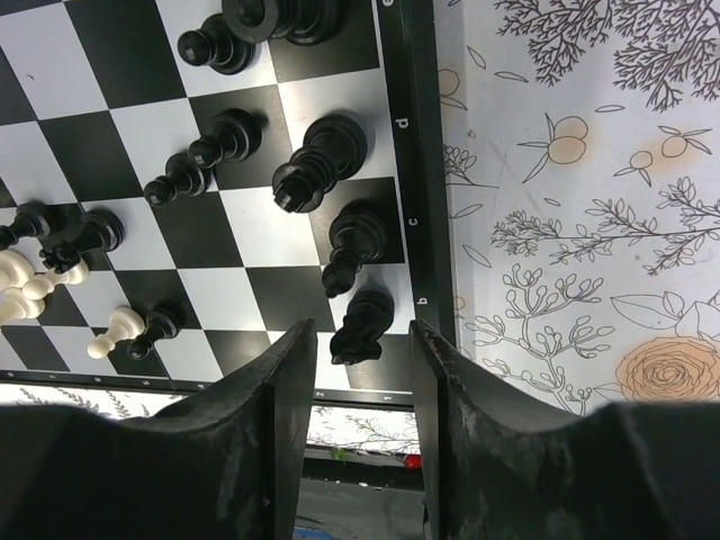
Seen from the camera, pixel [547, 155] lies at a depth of 14 centimetres.
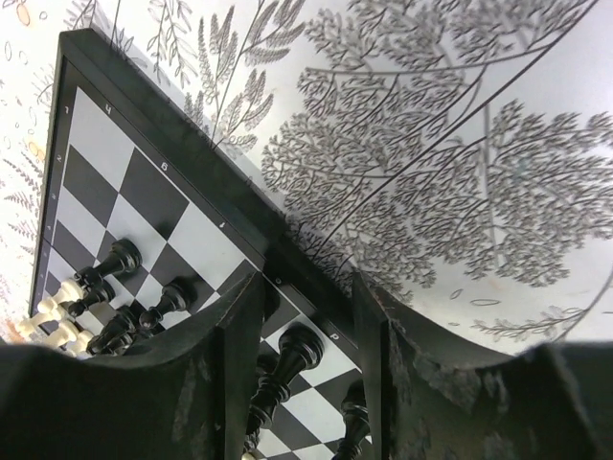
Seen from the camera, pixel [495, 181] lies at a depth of 11 centimetres.
